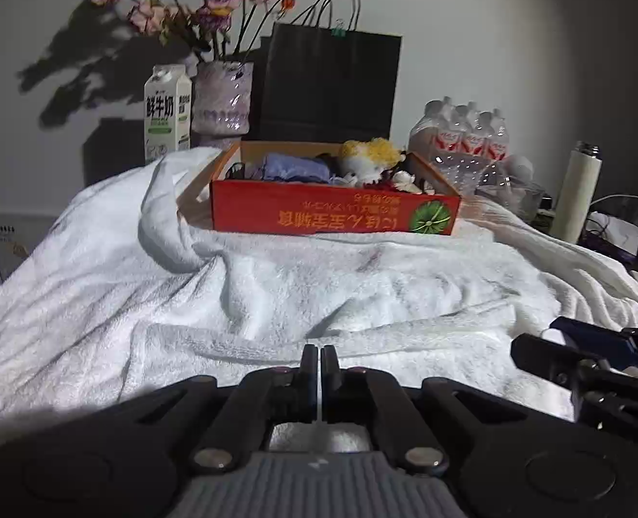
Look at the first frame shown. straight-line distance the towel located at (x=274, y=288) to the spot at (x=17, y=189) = 102cm
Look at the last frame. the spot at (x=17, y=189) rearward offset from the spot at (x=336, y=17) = 16cm
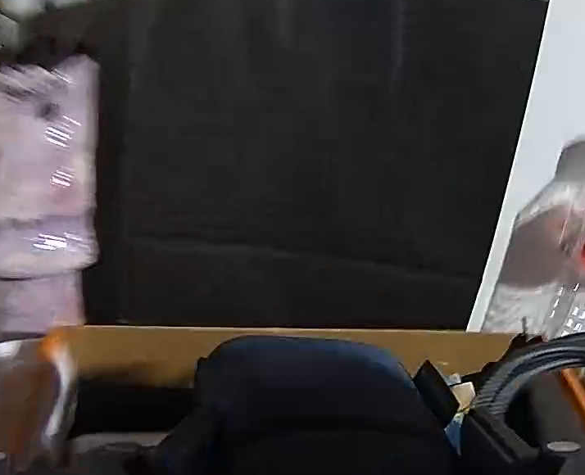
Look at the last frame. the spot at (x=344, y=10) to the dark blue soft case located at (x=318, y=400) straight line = 28cm
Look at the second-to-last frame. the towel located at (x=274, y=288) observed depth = 33cm
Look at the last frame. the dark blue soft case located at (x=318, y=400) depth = 13cm
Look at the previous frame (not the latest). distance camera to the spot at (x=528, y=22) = 61cm
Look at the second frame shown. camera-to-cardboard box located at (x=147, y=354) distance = 37cm
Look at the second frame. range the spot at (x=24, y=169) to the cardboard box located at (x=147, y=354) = 14cm
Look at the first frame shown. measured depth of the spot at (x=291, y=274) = 34cm
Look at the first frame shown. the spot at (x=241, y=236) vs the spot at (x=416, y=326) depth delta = 16cm
